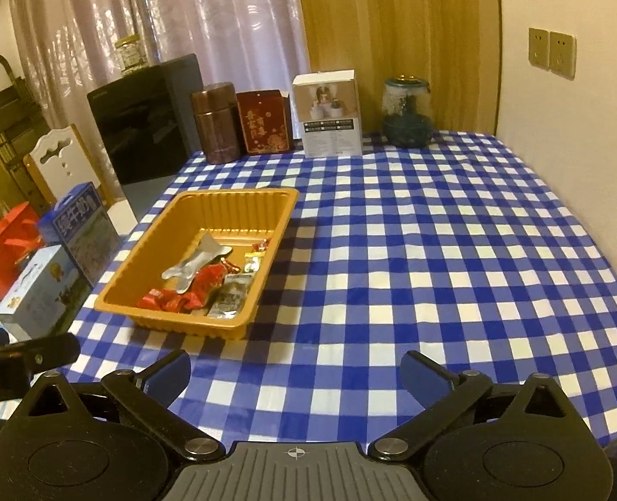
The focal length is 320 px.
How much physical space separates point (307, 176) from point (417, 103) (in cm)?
31.2

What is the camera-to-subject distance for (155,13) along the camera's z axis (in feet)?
4.000

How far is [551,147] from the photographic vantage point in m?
0.524

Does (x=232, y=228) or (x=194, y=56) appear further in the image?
(x=194, y=56)

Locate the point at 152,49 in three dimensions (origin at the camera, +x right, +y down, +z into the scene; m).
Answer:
(-0.813, -1.106, 1.342)

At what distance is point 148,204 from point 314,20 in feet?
2.776

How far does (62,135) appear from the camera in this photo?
114.8 centimetres

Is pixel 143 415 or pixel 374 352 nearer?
pixel 143 415

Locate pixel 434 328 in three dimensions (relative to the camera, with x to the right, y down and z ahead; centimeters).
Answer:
(14.5, 8.6, 34.1)

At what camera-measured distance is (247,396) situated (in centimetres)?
30.3

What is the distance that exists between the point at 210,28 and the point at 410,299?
1.639m

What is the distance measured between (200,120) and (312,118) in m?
0.276

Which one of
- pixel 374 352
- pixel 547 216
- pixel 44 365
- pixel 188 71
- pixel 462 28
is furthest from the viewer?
pixel 188 71

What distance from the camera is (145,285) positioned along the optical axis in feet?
1.369

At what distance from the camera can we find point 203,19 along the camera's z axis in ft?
4.177

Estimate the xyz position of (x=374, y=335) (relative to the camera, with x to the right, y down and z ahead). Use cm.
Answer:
(7.4, 9.3, 34.6)

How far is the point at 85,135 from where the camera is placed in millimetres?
1675

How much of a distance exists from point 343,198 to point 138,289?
378mm

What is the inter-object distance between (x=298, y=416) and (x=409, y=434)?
257 mm

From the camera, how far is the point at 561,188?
507mm

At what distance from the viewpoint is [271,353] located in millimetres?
344

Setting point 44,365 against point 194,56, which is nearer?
point 44,365

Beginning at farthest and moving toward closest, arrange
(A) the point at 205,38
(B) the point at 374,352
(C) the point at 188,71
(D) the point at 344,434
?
(A) the point at 205,38
(C) the point at 188,71
(B) the point at 374,352
(D) the point at 344,434
